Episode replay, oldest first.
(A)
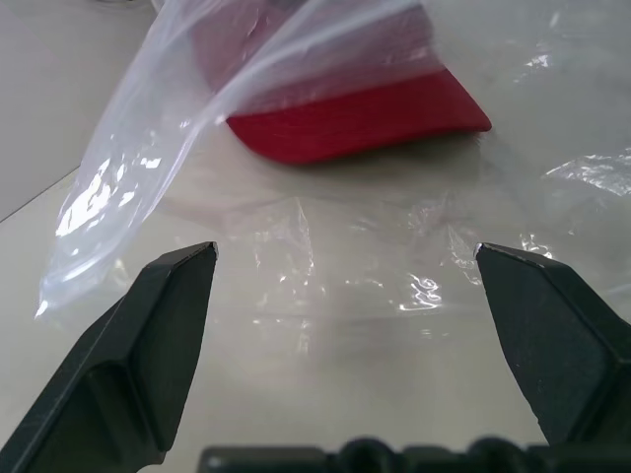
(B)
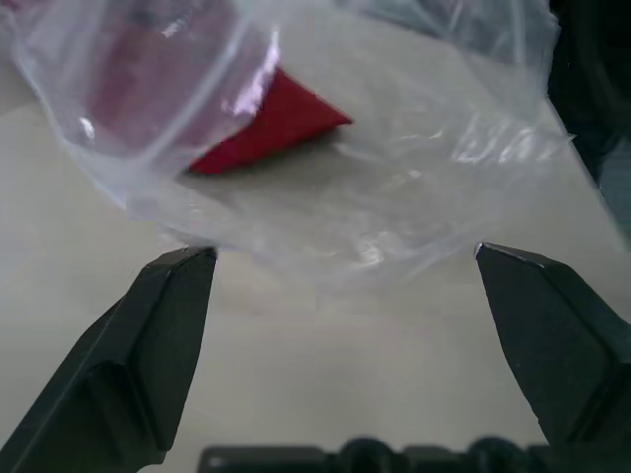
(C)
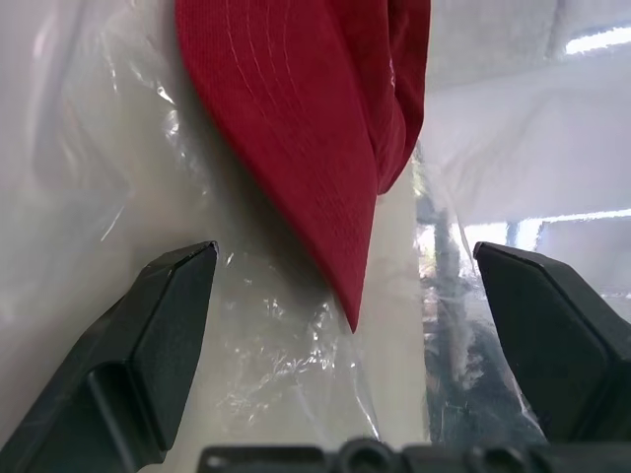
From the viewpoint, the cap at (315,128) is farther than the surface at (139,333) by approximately 6.0 centimetres.
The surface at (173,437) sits 7.2 centimetres from the camera.
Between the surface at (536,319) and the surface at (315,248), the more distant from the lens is the surface at (315,248).
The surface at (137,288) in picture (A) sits 7.0 centimetres from the camera.
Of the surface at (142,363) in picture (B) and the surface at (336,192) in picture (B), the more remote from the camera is the surface at (336,192) in picture (B).
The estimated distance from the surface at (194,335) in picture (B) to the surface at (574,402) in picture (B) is 7.4 centimetres.
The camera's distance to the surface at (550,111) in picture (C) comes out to 78.0 centimetres.
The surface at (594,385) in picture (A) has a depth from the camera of 6.1 centimetres.
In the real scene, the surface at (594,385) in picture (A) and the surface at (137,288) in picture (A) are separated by 7.9 centimetres, point to point.
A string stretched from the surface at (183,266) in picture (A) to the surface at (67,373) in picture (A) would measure 2.8 centimetres.
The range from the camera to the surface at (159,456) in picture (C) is 7.2 centimetres.
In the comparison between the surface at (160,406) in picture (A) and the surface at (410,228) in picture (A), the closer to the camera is the surface at (160,406) in picture (A).
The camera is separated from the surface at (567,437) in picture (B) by 6.6 centimetres.
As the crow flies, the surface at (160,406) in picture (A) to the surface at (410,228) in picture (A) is 12.9 centimetres.
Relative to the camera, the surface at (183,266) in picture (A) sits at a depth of 7.8 centimetres.
